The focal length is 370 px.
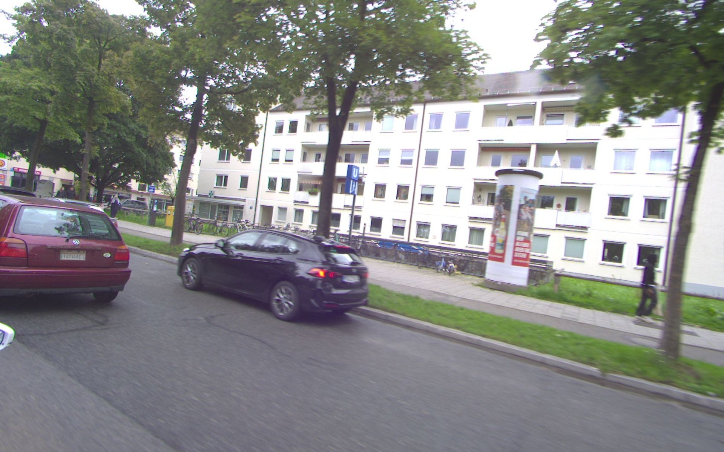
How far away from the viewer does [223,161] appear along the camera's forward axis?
1711 inches

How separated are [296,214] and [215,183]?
12.7 meters

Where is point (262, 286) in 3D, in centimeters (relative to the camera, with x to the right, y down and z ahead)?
(-172, 82, 635)

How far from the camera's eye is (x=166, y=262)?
11.5 m

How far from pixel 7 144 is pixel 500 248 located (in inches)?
1413

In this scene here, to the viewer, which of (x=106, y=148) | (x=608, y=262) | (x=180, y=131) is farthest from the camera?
(x=106, y=148)

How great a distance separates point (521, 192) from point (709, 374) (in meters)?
7.56

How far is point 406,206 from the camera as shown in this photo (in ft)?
104

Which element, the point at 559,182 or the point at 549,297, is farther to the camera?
the point at 559,182

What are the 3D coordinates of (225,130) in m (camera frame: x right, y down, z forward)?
(-6.12, -4.51, 16.50)

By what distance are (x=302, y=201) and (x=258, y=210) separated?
6206 mm

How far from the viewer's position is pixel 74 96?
17210 millimetres

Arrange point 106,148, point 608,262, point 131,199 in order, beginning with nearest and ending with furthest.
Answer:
1. point 608,262
2. point 106,148
3. point 131,199

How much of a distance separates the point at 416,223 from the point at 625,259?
47.9 feet

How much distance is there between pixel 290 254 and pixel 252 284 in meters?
0.86

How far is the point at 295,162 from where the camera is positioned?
37.9m

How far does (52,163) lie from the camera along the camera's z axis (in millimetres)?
30770

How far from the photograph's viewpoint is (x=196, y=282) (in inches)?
295

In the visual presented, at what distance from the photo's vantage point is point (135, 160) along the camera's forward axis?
31897mm

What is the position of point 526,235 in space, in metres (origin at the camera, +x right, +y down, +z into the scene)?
(5.44, -0.01, 12.46)

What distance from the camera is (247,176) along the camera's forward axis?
41.3 m

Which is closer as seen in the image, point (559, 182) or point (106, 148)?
point (559, 182)
